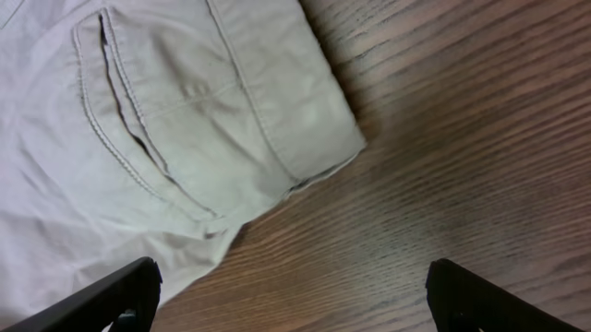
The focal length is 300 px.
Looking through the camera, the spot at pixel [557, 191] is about sixteen centimetres away.
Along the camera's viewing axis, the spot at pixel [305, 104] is sixteen centimetres out.
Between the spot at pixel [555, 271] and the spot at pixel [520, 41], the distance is thirteen centimetres.
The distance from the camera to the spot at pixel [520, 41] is fifteen centimetres.
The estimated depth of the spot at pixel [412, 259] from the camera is nineteen centimetres.
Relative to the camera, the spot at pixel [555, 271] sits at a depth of seventeen centimetres.
